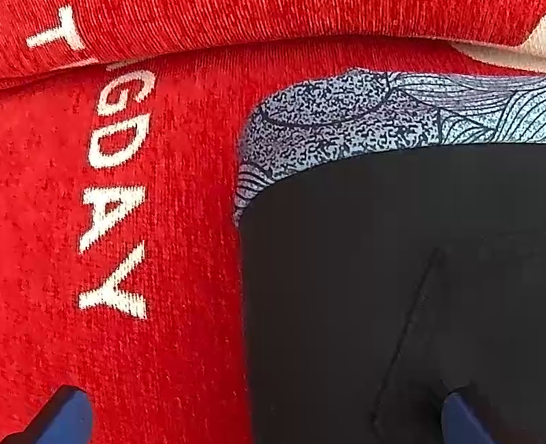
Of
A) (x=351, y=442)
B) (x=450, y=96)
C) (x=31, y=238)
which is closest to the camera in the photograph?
(x=351, y=442)

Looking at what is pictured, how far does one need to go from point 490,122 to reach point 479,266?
0.050 m

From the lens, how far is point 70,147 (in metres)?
0.211

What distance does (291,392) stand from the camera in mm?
113

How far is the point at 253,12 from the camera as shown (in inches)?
7.28

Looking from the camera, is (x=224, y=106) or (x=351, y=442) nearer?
(x=351, y=442)

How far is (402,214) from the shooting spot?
12.5 centimetres

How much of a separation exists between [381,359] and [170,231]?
115 millimetres

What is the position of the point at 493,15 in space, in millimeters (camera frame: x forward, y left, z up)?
(183, -115, 111)

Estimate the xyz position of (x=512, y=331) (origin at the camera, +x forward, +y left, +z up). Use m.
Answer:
(0.114, -0.075, -0.032)

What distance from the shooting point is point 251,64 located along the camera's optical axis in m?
0.226

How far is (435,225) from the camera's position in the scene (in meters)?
0.124

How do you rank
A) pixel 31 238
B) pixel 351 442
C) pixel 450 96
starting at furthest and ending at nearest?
pixel 31 238 → pixel 450 96 → pixel 351 442

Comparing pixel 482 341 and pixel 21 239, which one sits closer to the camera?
pixel 482 341

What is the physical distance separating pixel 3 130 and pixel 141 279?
14.0 cm

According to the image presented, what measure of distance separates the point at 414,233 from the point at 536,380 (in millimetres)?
63

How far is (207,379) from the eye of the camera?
0.541 ft

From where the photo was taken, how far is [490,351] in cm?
11.2

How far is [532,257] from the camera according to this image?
122 millimetres

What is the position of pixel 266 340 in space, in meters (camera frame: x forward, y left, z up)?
(0.123, 0.002, -0.035)

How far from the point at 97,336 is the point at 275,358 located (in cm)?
9.6

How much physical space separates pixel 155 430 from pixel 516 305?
0.147m

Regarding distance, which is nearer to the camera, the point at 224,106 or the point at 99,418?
the point at 99,418
